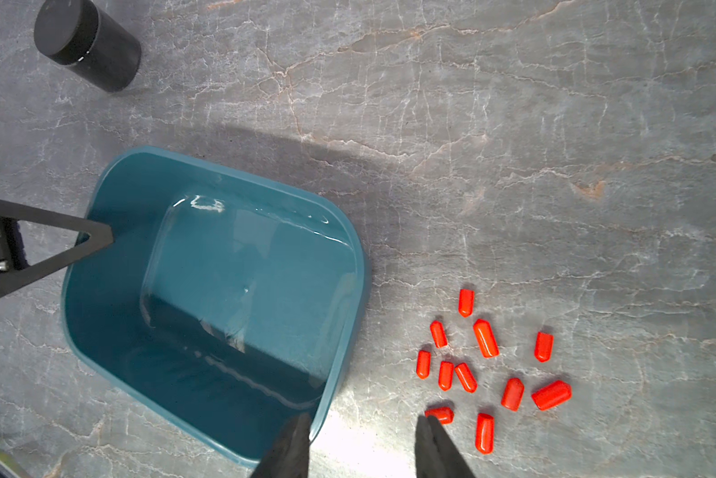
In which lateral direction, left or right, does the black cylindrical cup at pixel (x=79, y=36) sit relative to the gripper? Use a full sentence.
To grasp the black cylindrical cup at pixel (x=79, y=36), the jaws have to slide left.
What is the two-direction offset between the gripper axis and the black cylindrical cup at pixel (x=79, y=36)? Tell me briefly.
You'd move 0.266 metres to the left and 0.139 metres up.
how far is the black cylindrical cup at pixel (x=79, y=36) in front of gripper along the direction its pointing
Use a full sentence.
The black cylindrical cup at pixel (x=79, y=36) lies ahead of the gripper tips, along the gripper axis, by 0.278 metres.
